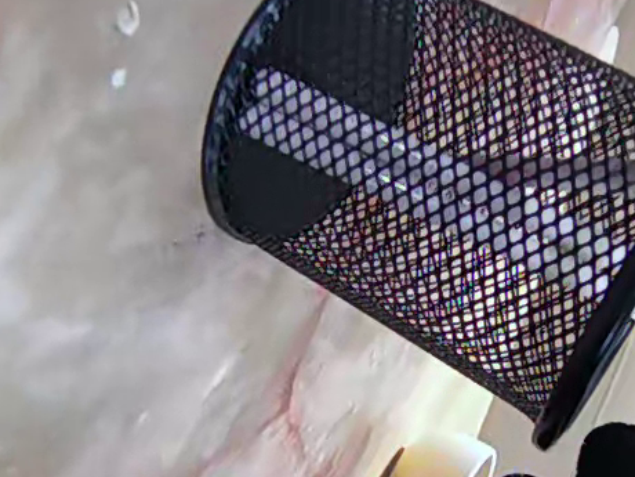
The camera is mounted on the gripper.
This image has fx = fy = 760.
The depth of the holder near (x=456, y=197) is 150 mm.
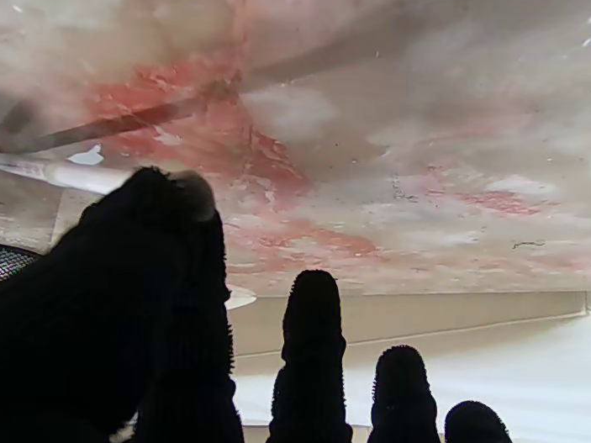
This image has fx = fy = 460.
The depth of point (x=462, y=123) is 166 mm.
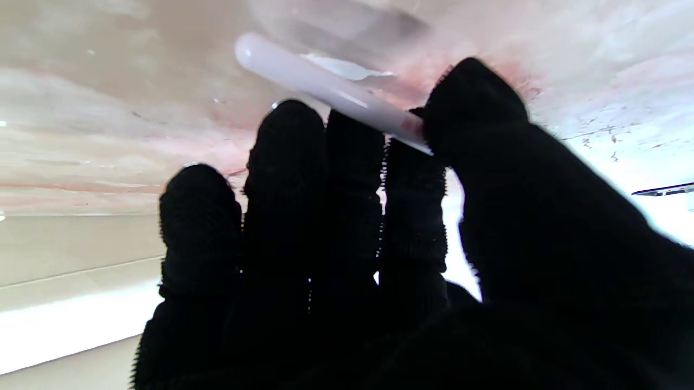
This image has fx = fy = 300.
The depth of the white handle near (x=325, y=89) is 87 mm.
